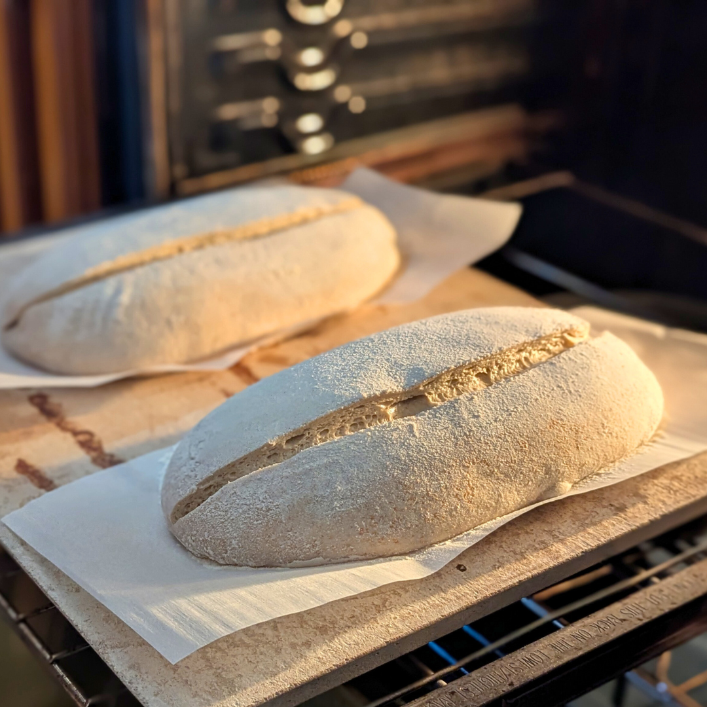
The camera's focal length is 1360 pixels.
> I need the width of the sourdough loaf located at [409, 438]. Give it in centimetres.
Just about 10.3 centimetres.
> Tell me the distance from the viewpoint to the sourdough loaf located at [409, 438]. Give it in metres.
It's roughly 0.638 metres from the lens.
